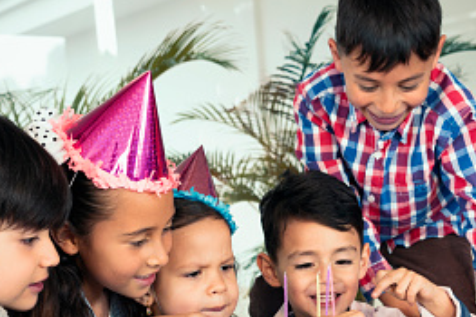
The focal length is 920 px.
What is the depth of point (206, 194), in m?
1.73
